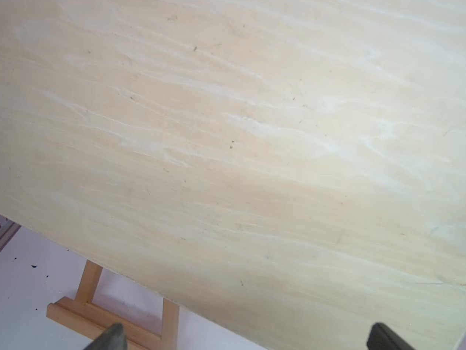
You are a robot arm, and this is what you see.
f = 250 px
Compared with the fingertips, the easel sits off to the side by 0.231 m to the left.
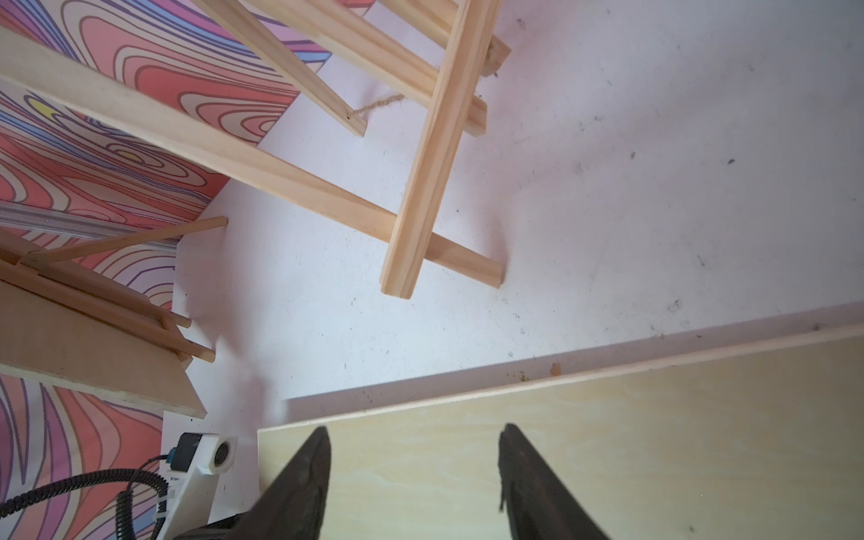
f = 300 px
Compared with the fingertips, the large board located at (718, 448) sits off to the side by 0.126 m to the right.
